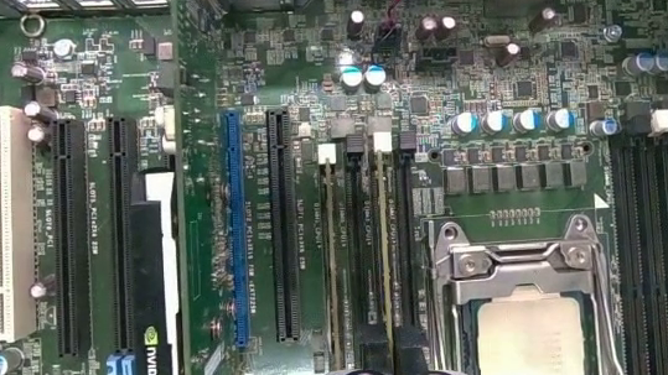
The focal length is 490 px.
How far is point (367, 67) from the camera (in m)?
0.20
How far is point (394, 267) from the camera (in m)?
0.20
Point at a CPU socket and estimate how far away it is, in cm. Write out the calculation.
Pixel: (529, 331)
Edges: (431, 323), (611, 313)
Size in pixels = √((611 - 431)² + (323 - 313)²) = 180 px
True size ≈ 7.5 cm
Depth = focal length · true size / size in pixels = 490 · 7.5 / 180 = 20.4 cm
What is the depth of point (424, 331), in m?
0.20
